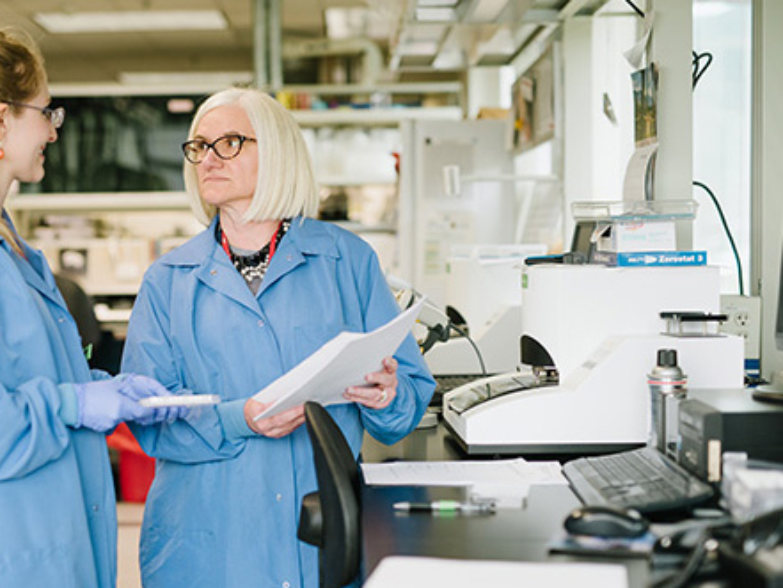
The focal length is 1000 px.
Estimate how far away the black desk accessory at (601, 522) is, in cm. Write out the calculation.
Opposite edges: (565, 518), (650, 528)
Actual size across the line of sight ≈ 10.7 cm
Apparent size = √((650 − 565)² + (528 − 518)²) = 86 px
Depth = focal length × actual size / apparent size = 1000 × 10.7 / 86 = 124.4 cm
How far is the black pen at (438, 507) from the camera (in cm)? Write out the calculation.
Opposite edges: (392, 506), (496, 508)
Actual size across the line of sight ≈ 15.7 cm
Apparent size = √((496 − 392)² + (508 − 506)²) = 104 px
Depth = focal length × actual size / apparent size = 1000 × 15.7 / 104 = 151.0 cm
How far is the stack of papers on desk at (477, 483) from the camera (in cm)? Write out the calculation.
Opposite edges: (365, 484), (566, 479)
Actual size across the line of sight ≈ 34.7 cm
Apparent size = √((566 − 365)² + (484 − 479)²) = 201 px
Depth = focal length × actual size / apparent size = 1000 × 34.7 / 201 = 172.6 cm
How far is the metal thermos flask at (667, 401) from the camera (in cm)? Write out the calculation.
Opposite edges: (667, 348), (667, 454)
Actual size across the line of sight ≈ 18.9 cm
Apparent size = 454 − 348 = 106 px
Depth = focal length × actual size / apparent size = 1000 × 18.9 / 106 = 178.3 cm
